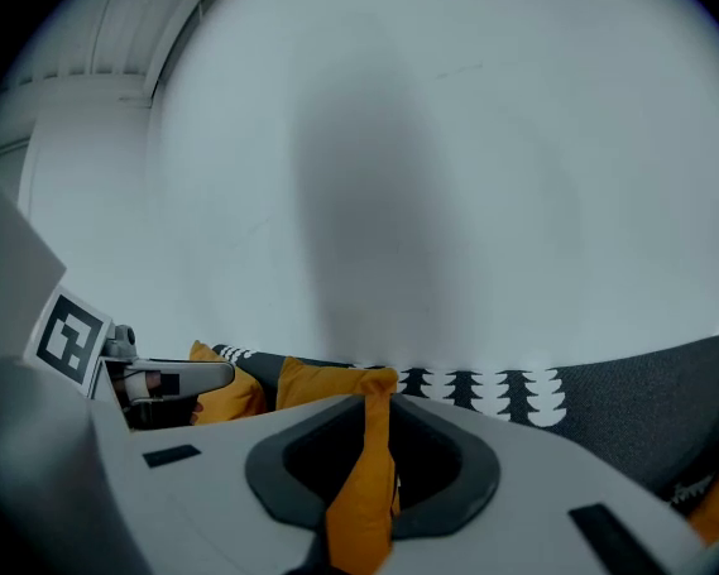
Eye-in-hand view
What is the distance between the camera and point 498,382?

About 18.0 cm.

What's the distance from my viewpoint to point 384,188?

About 22.1 cm.

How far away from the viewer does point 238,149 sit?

About 34.3 cm.

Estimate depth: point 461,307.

About 21.0 cm.

